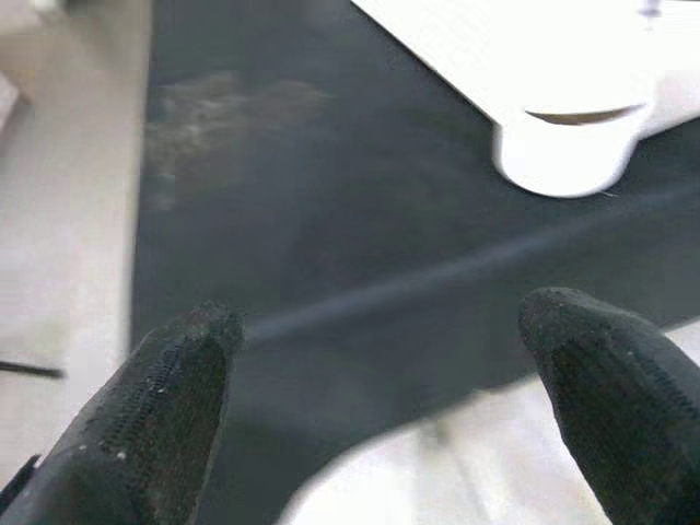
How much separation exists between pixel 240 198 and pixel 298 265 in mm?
80

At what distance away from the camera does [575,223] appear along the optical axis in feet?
0.810

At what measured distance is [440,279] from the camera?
0.251 meters

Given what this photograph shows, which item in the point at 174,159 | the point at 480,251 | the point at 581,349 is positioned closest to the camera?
the point at 581,349

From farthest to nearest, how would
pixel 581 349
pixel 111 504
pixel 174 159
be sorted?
pixel 174 159 → pixel 581 349 → pixel 111 504

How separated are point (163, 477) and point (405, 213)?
9.16 inches

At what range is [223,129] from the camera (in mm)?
375

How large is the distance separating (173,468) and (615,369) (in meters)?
0.070

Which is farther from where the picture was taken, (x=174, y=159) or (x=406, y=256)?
(x=174, y=159)

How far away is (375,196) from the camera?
29.4 centimetres

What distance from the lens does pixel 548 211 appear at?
25.5cm

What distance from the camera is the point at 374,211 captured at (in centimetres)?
28.5

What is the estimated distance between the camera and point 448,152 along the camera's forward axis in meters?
0.299

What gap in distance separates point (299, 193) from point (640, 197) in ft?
0.679

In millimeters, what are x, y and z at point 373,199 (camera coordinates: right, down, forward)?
(15, -40, 292)

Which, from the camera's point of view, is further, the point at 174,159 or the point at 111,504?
the point at 174,159

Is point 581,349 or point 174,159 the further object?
point 174,159

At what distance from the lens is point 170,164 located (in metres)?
0.360

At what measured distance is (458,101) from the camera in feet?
1.049

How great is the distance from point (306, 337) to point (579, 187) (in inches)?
6.75

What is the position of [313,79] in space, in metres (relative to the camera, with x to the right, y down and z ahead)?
(-0.031, -0.157, 0.384)

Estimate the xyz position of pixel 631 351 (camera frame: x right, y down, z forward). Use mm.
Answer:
(44, 14, 69)

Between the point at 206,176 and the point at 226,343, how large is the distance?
0.913 ft
